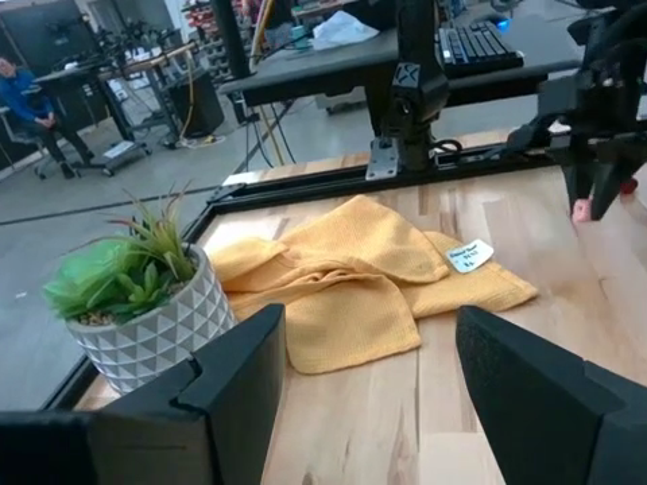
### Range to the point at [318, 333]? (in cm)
The camera is 43.0 centimetres from the point at [318, 333].

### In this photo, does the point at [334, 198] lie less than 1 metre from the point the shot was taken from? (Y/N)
Y

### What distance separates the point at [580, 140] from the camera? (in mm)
It's roughly 436 millimetres from the lens.

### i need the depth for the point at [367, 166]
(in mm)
760 millimetres or so.

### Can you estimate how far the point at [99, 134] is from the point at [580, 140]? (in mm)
The distance is about 5356 millimetres.

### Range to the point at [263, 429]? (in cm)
Around 8.6 centimetres.

